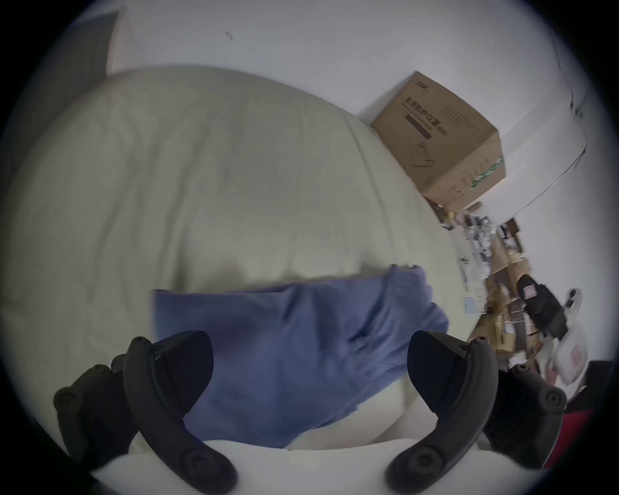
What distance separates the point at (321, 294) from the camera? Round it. 0.21 m
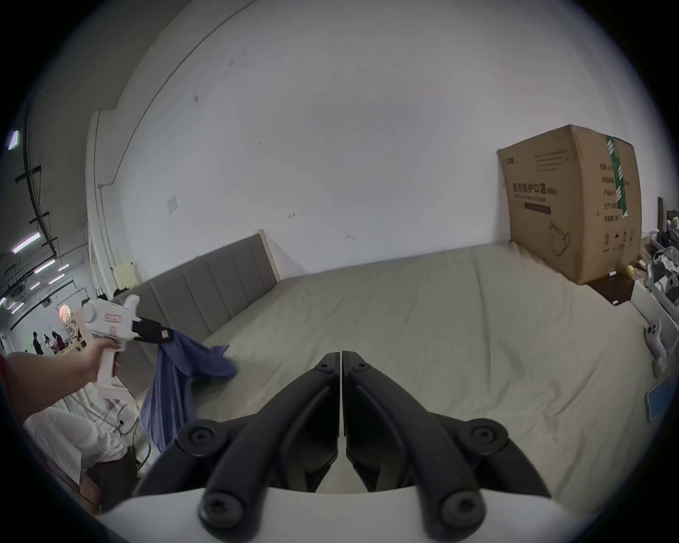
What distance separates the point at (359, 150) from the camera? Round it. 0.95 m
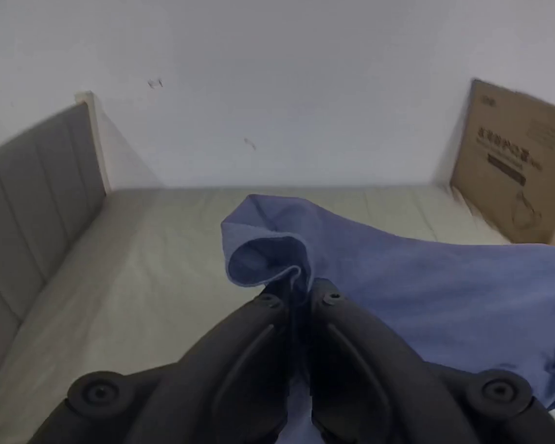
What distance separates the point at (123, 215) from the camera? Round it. 0.86 m
